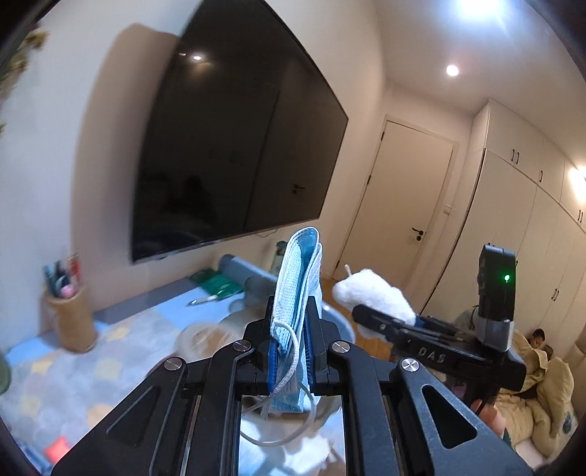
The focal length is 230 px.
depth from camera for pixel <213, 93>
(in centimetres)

It's 30.6 centimetres away.

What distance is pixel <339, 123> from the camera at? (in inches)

It's about 35.4 inches away.

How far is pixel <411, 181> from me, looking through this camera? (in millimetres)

Pixel <411, 181> sits about 2148 millimetres away.

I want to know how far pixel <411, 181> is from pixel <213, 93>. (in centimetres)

238.6 centimetres or so.

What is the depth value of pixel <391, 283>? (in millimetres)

Approximately 2470 millimetres.

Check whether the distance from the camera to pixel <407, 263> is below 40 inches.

no

